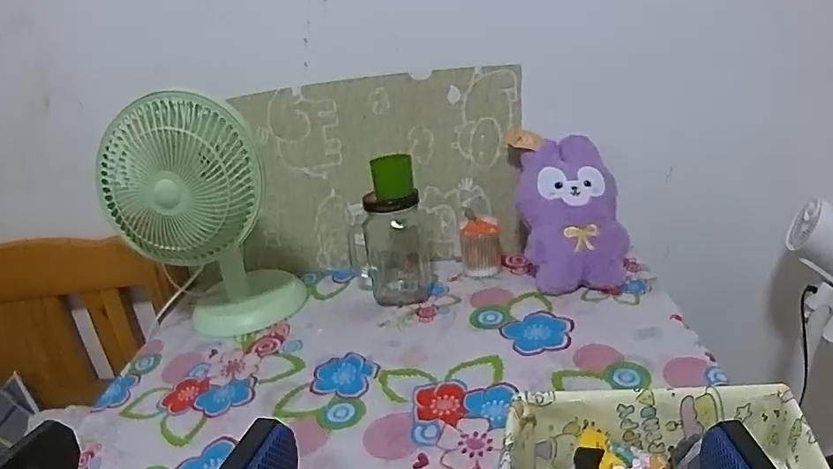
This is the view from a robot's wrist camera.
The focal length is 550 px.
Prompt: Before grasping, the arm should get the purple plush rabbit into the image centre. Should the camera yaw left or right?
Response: right

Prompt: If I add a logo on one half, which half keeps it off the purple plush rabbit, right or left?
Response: left

